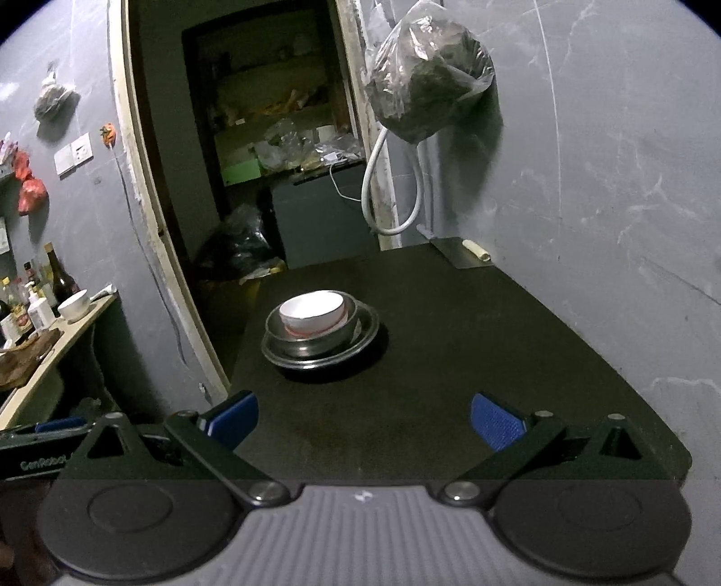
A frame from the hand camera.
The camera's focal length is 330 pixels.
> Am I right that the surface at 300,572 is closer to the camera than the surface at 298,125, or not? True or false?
True
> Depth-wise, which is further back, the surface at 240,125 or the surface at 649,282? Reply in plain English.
When the surface at 240,125 and the surface at 649,282 are compared by camera distance, the farther is the surface at 240,125.
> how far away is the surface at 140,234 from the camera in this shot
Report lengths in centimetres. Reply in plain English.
The surface at 140,234 lies at roughly 88.2cm from the camera.
